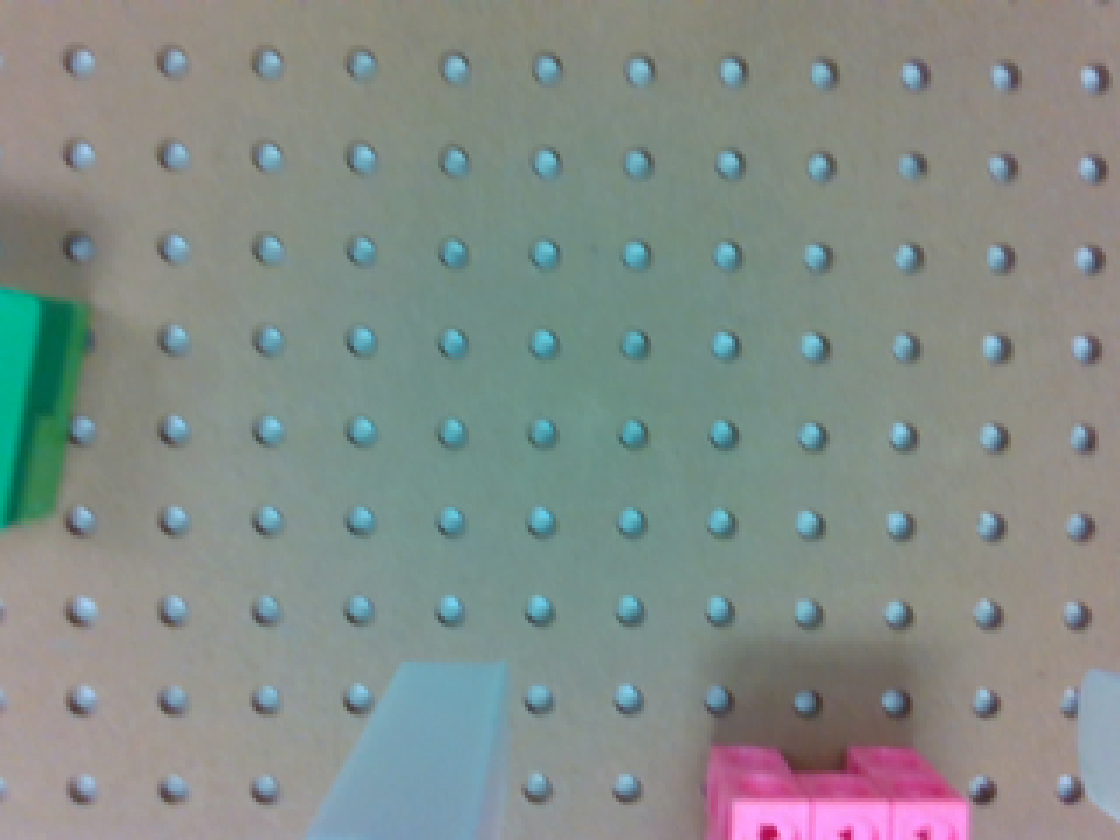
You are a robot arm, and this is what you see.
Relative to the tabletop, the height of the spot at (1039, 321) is 0 millimetres.
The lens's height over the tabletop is 299 millimetres.
